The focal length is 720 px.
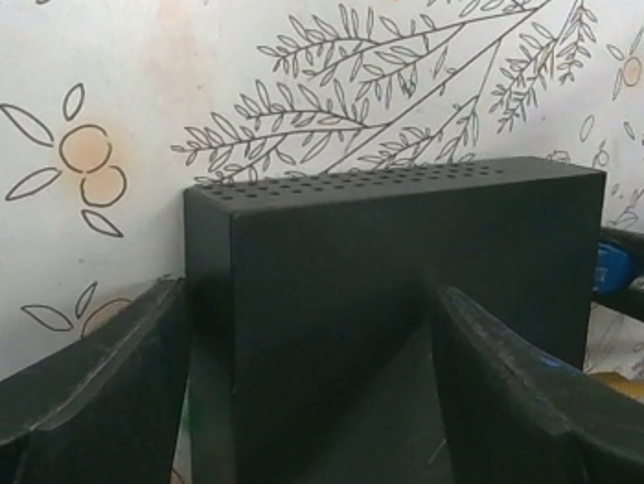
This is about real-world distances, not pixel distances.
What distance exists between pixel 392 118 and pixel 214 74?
48 mm

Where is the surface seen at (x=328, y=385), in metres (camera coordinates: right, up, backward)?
(0.001, -0.029, -0.147)

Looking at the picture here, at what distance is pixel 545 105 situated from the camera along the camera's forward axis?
203 millimetres

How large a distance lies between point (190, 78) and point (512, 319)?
9.2cm

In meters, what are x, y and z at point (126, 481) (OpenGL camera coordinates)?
(-0.028, -0.034, -0.103)

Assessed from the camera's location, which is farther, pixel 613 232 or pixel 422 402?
pixel 613 232

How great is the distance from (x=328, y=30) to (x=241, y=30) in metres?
0.021

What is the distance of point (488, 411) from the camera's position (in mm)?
102

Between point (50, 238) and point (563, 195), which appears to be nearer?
point (50, 238)

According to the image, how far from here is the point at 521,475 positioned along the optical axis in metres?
0.087

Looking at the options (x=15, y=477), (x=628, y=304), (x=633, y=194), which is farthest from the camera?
(x=633, y=194)

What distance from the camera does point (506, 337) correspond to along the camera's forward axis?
0.367 ft

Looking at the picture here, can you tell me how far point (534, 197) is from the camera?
0.165m

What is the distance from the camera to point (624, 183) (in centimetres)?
23.3

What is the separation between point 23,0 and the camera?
122 millimetres

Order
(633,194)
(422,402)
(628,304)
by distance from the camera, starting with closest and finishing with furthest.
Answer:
(422,402), (628,304), (633,194)

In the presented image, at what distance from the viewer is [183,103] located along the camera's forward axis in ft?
0.467

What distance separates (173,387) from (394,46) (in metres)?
0.092

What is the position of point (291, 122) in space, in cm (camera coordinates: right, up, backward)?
(-0.7, 2.6, -15.7)

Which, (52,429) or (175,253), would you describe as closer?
(52,429)

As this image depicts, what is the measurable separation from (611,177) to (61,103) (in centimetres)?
17.1

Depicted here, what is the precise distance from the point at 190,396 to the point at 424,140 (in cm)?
8.3

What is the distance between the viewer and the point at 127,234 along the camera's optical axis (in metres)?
0.143
